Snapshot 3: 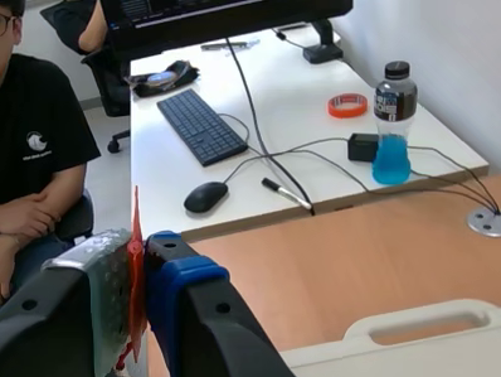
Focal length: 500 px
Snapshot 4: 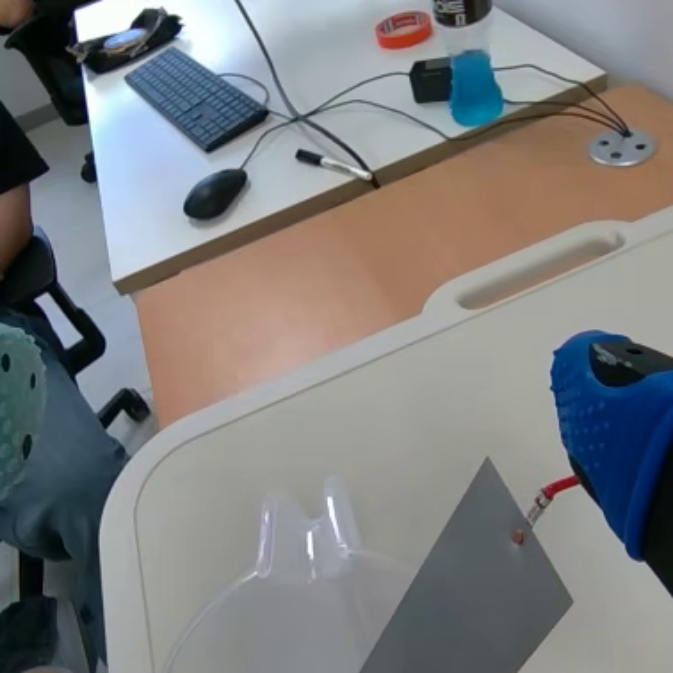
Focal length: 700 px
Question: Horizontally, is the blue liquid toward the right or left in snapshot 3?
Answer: right

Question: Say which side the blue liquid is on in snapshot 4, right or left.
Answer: right

